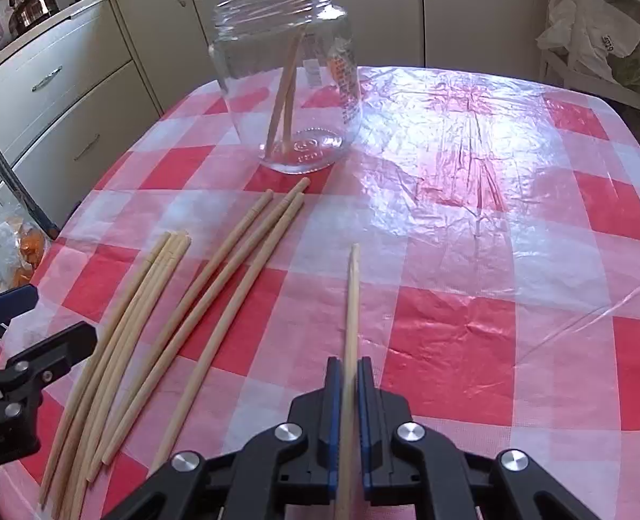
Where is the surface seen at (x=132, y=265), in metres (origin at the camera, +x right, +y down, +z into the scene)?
(-0.125, 0.001, 0.194)

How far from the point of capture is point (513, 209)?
6.39 inches

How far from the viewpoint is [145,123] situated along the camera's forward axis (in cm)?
122.7

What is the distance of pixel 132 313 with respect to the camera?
168 mm

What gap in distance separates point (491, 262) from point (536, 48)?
915 millimetres

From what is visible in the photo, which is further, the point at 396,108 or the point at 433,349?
the point at 396,108

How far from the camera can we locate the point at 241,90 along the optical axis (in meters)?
0.168

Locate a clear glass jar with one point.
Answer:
(289,85)

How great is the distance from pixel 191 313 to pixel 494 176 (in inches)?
7.52

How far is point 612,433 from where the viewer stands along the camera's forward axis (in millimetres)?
80

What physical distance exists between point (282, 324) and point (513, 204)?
14.3cm

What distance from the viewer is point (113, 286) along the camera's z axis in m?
0.185

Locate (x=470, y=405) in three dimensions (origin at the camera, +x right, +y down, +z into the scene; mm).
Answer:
(57, 55, 108)

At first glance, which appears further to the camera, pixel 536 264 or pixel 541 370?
pixel 536 264

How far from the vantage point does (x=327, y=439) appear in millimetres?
72

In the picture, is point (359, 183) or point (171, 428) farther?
point (359, 183)

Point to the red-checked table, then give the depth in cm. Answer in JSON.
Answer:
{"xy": [536, 273], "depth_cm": 13.6}

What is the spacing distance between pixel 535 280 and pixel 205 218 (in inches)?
7.69

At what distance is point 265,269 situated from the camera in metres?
0.170
